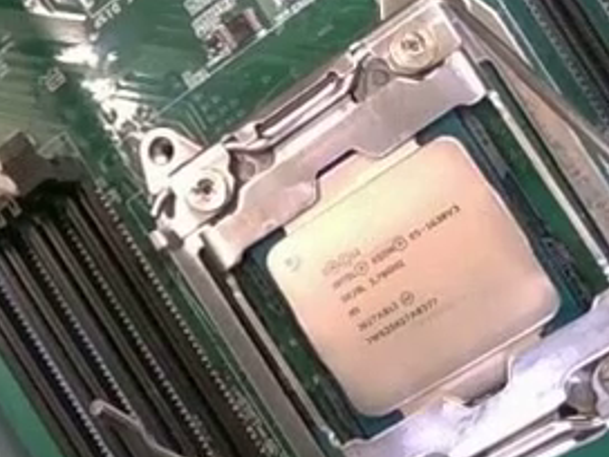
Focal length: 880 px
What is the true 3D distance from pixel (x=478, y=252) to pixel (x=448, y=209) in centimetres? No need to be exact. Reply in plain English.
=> The segment joining pixel (x=478, y=252) and pixel (x=448, y=209) has a length of 1 centimetre.
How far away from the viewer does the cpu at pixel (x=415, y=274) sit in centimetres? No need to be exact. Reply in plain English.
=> The depth of the cpu at pixel (x=415, y=274) is 16 centimetres.
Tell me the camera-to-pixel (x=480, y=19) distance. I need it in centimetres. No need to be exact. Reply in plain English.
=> Along the camera's viewing axis, pixel (x=480, y=19) is 17 centimetres out.
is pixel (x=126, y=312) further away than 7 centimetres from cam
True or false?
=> True.
